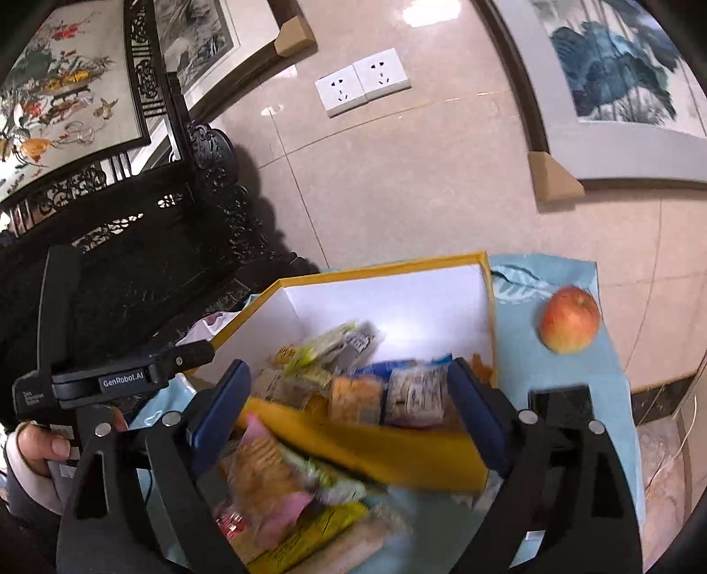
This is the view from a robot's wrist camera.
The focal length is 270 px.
Operator: The surface at x=347, y=155 — depth? (in inches) Round it.
Robot: 19
Operator: Tell me how far into the scene the surface at x=447, y=281 sits, measured from the camera. (in inches) Round it.
Robot: 13
Operator: Along the viewing direction, how far away is the surface at x=400, y=202? (in inches) Round it.
Robot: 20
Operator: If you stretched a string from the surface at x=447, y=281 straight to the surface at x=352, y=486, how long would it be? (in inches) Round it.
Robot: 10
